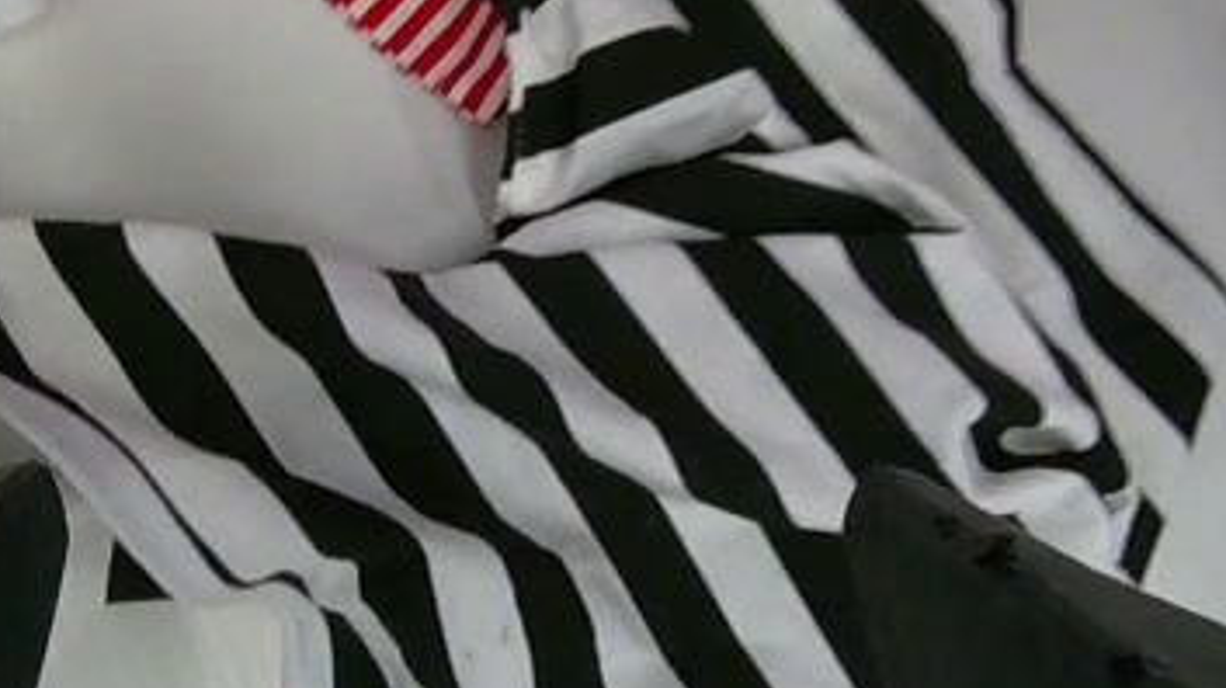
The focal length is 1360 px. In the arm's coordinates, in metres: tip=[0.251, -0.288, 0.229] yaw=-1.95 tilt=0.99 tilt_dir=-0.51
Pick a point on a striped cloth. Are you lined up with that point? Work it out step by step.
Striped cloth: at (529, 484)
Going straight down, the gripper lands at: (332, 496)
Gap right in the picture ≈ 0.051 m
Gap up in the picture ≈ 0.004 m
Picture right, in the arm's axes = (cos(yaw), sin(yaw)) = (cos(-1.95), sin(-1.95)) = (-0.370, -0.929)
Picture up, in the arm's axes = (-sin(yaw), cos(yaw)) = (0.929, -0.370)
Move = gap right × picture right + gap up × picture up = 0.051 × (-0.370, -0.929) + 0.004 × (0.929, -0.370) = (-0.015, -0.049) m
Target = tip + move = (0.251, -0.288) + (-0.015, -0.049) = (0.236, -0.337) m
Distance to move = √((-0.015)² + (-0.049)²) = 0.051 m
Lined up (within 0.02 m)? 0.051 ≥ 0.02, so no
